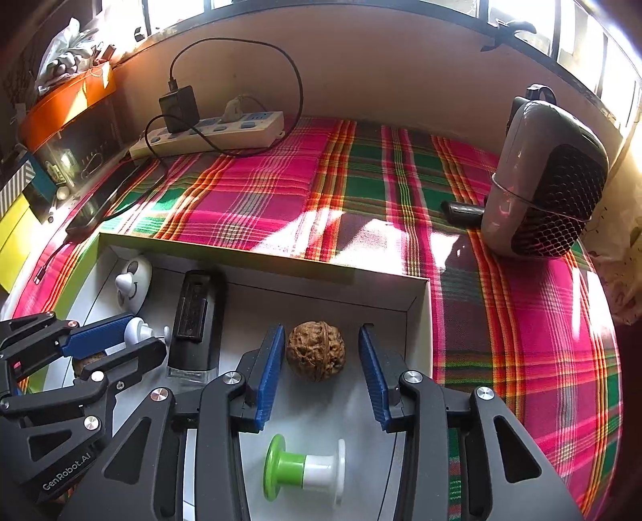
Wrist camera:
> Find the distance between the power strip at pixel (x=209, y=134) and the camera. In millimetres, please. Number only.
260
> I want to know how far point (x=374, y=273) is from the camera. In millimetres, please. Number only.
116
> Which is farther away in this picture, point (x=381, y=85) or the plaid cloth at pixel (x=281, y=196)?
point (x=381, y=85)
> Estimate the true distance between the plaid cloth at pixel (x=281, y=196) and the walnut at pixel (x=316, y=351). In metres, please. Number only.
0.148
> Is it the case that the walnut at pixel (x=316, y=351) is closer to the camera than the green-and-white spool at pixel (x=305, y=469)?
no
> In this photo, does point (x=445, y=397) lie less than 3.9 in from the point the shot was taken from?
yes
